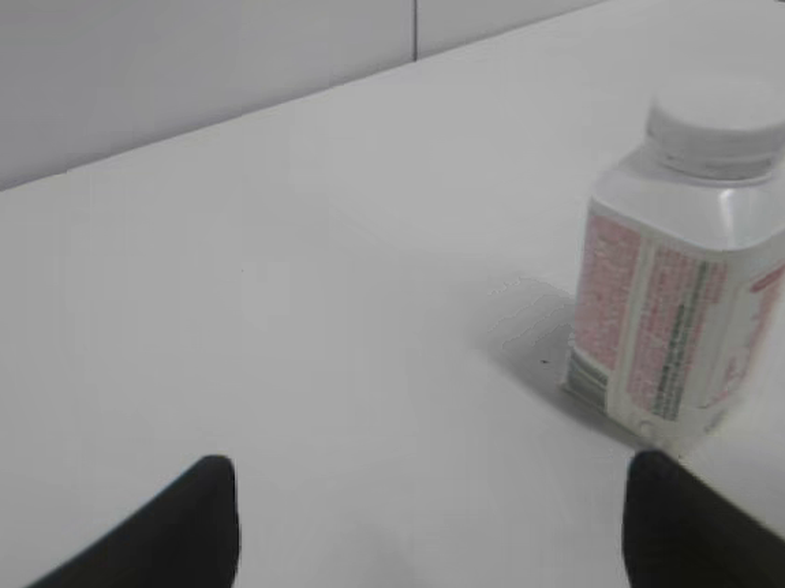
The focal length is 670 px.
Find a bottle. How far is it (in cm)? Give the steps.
Pixel: (676, 321)
Endpoints: (588, 214), (780, 292)
Apparent size = √((780 - 588)² + (292 - 214)²) = 207 px
Actual size ≈ 6.3 cm
Depth = focal length · actual size / apparent size = 670 · 6.3 / 207 = 20.4 cm
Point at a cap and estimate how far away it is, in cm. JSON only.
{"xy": [724, 123], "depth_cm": 18.2}
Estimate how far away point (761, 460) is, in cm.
22.7
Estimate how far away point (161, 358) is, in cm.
26.4
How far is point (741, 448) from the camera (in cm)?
23.2
